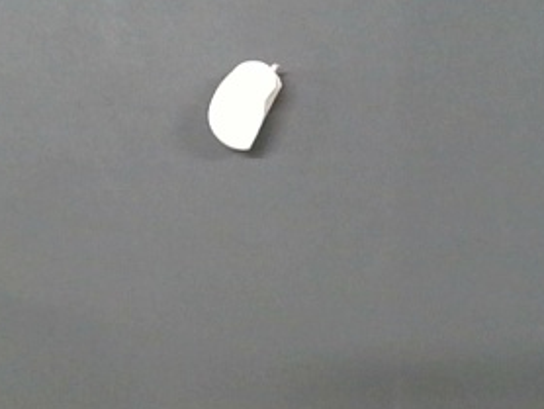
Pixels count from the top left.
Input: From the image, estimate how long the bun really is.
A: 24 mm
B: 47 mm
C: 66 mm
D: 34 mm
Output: C: 66 mm
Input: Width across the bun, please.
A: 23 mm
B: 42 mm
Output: B: 42 mm
